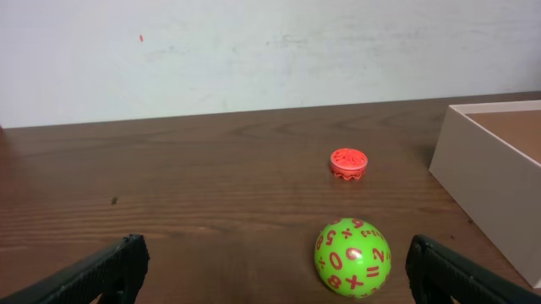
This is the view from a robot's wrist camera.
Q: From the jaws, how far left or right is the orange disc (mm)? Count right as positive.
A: 108
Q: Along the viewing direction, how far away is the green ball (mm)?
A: 216
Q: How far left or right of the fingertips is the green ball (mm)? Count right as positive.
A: 63
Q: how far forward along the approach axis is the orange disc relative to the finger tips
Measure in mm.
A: 277
